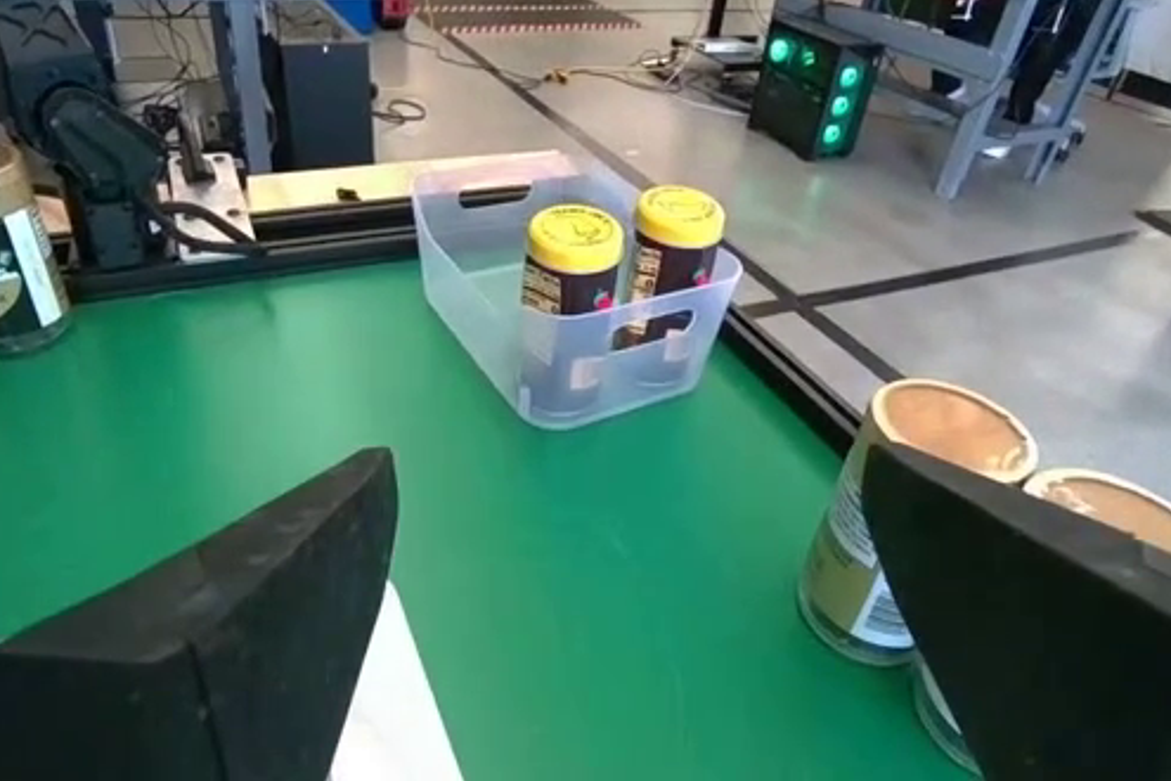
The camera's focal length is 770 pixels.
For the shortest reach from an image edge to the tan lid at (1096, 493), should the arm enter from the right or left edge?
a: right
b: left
a

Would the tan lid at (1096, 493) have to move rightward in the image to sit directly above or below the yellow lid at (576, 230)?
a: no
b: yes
a

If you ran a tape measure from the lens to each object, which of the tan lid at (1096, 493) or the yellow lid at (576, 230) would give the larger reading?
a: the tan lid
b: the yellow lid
b

